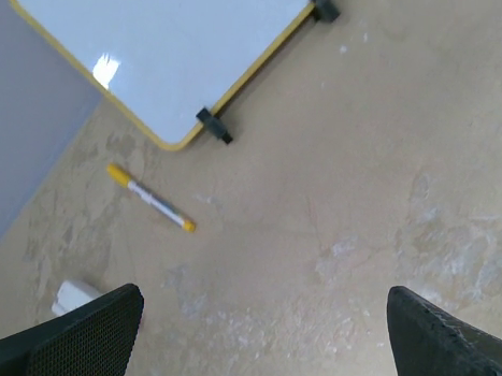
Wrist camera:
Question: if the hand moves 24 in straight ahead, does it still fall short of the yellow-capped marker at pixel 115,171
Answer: No

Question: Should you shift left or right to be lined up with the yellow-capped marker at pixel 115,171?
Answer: Left, no doubt.

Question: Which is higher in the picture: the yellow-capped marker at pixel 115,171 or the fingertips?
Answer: The yellow-capped marker at pixel 115,171 is higher in the picture.

